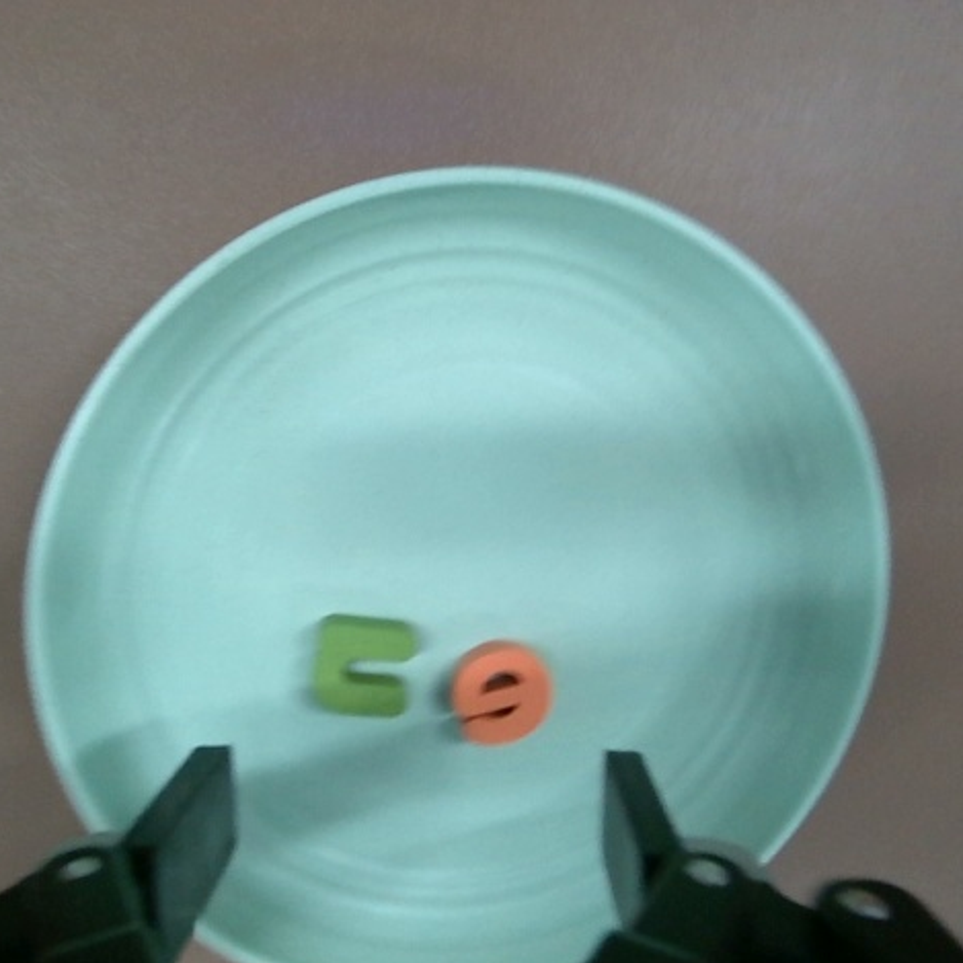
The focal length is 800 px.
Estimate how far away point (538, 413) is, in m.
0.197
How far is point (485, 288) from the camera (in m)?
0.187
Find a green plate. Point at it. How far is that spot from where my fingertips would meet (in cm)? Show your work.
Where the fingertips would meet: pixel (423, 785), depth: about 16.4 cm
Green plate: pixel (463, 405), depth: about 19.4 cm
Ahead = object depth - fingertip depth = 19.4 - 16.4 = 3.0 cm
Right of the fingertips: about 0.8 cm
Down from the fingertips: about -8.2 cm
Distance = sqrt(ahead^2 + right^2 + down^2) = sqrt(3.0^2 + 0.8^2 + (-8.2)^2) = 8.8 cm
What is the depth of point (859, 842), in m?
0.240
